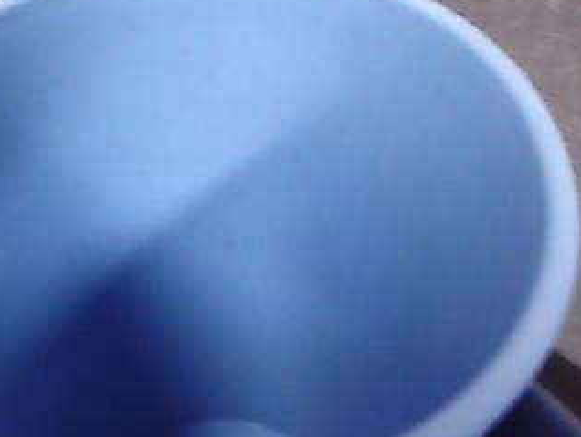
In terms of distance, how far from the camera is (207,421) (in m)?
0.16

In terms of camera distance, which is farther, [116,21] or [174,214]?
[174,214]

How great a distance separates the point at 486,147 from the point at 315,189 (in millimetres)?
36

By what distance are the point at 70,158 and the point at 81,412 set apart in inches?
1.95

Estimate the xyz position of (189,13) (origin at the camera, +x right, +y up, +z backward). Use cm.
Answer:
(-1.4, 2.8, -10.9)

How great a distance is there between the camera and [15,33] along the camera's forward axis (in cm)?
9.9

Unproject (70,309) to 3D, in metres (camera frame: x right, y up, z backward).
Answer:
(-0.035, -0.015, -0.131)

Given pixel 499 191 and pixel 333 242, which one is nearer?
pixel 499 191

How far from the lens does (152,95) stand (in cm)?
11.7

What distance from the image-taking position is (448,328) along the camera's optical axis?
10.8cm

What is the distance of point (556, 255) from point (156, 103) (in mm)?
62

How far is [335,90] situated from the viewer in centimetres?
11.4

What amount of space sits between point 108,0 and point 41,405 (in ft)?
0.21

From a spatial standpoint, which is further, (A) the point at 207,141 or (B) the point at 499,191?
(A) the point at 207,141

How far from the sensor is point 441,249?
0.11 m

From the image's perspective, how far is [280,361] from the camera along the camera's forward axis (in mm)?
151

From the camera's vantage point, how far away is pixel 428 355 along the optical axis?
0.11 metres

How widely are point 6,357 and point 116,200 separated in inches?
1.10

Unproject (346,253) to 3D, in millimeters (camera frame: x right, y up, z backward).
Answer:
(8, -5, -129)

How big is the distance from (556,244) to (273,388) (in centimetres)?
8.5

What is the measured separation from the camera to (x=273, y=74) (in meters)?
0.12
